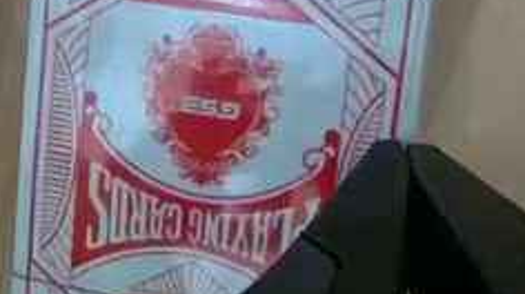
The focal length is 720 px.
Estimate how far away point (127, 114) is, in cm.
12.9
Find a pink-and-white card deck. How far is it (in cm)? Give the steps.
Location: (232, 5)
Opposite edges: (27, 98), (415, 130)
Apparent size = sqrt((415 - 27)^2 + (130 - 98)^2) = 389 px
Physical size ≈ 7.2 cm
Distance from the camera = focal length * physical size / apparent size = 720 * 7.2 / 389 = 13.3 cm
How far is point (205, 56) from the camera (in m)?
0.12
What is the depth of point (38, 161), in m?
0.14
